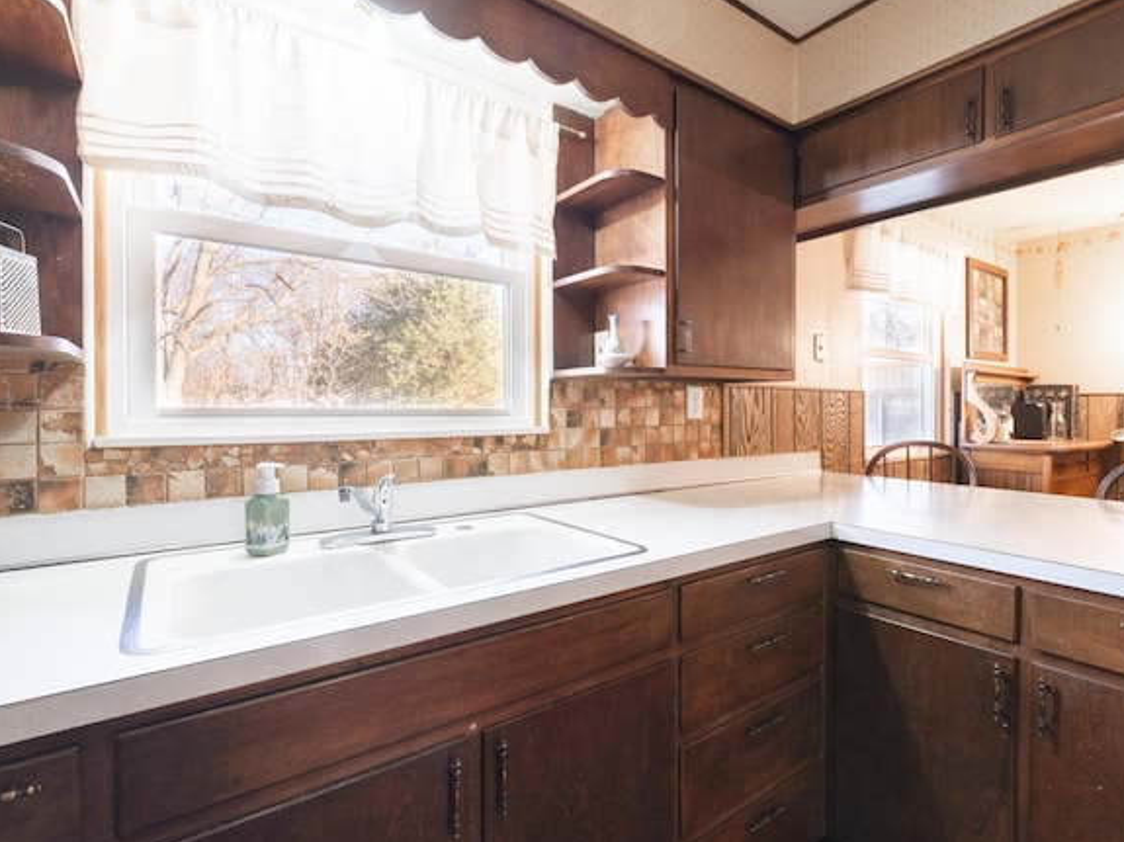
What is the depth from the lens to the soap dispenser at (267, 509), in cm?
117.9
